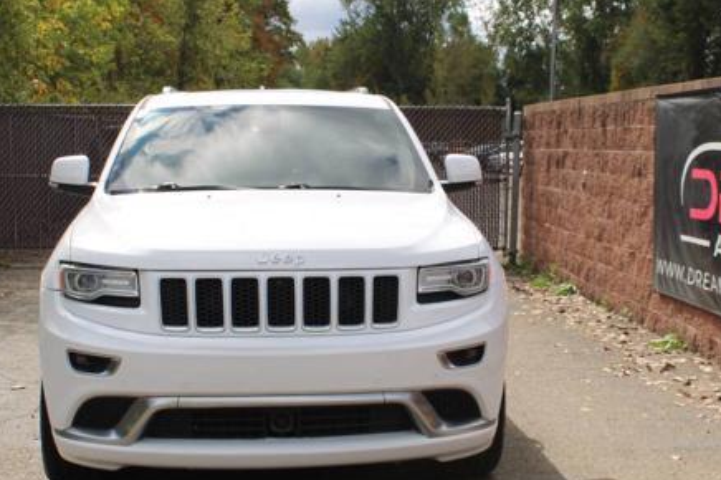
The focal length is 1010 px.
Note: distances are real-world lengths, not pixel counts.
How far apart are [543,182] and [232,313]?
8.40 meters

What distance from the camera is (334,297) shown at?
13.1 feet

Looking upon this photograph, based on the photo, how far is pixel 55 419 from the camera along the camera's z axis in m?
4.15

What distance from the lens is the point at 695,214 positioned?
295 inches

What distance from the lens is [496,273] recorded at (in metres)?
4.47

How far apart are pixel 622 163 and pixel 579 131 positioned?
1.39 m

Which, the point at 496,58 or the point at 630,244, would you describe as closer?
the point at 630,244

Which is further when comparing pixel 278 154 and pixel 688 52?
pixel 688 52

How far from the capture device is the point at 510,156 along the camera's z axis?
12.6 meters

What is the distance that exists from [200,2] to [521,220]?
59.1 ft

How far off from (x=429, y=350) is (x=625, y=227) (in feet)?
18.3

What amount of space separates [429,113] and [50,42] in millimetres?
8283

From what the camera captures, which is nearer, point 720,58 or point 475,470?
point 475,470

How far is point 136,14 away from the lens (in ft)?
91.6

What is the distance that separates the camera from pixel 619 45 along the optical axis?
7021 centimetres

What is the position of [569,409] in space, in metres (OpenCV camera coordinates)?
(1.27, 1.03, 6.11)

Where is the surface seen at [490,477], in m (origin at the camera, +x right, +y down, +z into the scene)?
(0.62, 1.13, 4.82)

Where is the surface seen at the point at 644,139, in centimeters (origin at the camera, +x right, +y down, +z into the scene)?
(247, -87, 871)

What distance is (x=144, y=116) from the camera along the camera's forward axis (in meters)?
5.70

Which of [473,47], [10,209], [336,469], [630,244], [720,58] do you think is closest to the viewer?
[336,469]

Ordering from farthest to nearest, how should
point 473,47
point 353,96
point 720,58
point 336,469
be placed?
point 473,47
point 720,58
point 353,96
point 336,469

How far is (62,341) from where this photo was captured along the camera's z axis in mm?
4072

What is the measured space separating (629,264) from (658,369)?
2.00 meters
